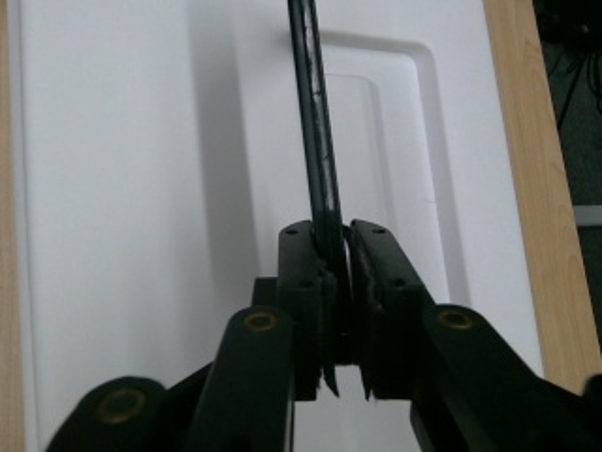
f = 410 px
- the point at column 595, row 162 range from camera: 56 in
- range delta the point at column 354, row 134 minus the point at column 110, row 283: 3 in
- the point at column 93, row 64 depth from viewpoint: 9 in
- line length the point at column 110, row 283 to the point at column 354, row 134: 7 in
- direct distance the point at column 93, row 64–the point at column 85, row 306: 5 in
